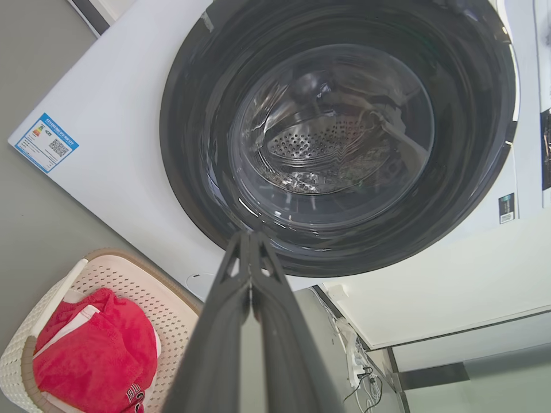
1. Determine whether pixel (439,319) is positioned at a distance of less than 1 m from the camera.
no
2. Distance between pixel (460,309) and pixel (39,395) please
1.820 m
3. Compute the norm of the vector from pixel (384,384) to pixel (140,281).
1.902 m
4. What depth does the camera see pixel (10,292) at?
0.367 m
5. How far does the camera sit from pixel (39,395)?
0.247 m
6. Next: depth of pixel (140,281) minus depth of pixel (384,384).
-1.347 m
